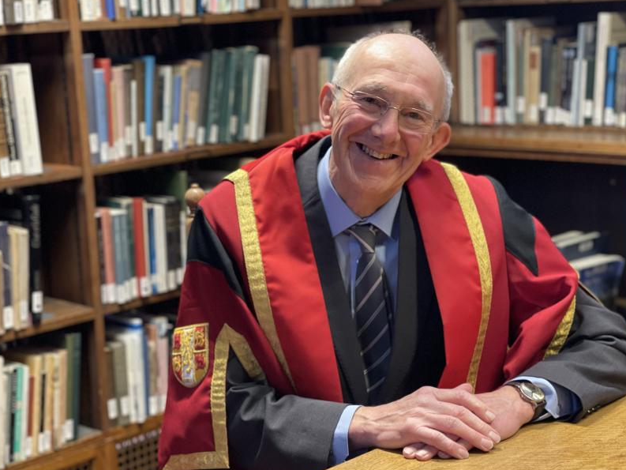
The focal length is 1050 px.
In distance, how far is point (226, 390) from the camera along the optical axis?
179 centimetres

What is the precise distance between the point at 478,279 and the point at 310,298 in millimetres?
328

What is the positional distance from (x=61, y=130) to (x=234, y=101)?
24.6 inches

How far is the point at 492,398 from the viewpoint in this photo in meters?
1.68

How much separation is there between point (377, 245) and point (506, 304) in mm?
268

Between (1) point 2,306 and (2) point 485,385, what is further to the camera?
(1) point 2,306

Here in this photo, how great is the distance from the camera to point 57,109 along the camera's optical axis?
299 cm

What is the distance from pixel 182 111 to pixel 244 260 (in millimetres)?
1519

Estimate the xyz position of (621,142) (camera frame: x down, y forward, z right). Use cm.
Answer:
(-28, 318, 94)

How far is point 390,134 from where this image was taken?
184 cm

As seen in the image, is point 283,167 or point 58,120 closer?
point 283,167

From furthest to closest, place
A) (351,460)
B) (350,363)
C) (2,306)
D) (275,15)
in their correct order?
1. (275,15)
2. (2,306)
3. (350,363)
4. (351,460)

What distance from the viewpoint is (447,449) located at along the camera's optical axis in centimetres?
153

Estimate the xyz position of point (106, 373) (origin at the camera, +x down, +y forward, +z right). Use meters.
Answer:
(0.41, 3.12, -0.61)

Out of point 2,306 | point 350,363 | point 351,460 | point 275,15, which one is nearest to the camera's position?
point 351,460

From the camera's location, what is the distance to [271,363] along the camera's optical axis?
1.82m

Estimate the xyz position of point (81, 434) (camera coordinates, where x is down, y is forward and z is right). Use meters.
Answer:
(0.59, 3.14, -0.69)

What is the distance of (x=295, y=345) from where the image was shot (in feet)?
5.95

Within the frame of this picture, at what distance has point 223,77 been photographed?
336 cm

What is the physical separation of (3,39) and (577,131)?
74.0 inches

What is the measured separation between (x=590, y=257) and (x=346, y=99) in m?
1.91

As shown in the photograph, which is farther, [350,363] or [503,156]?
[503,156]

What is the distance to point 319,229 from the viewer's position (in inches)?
74.9
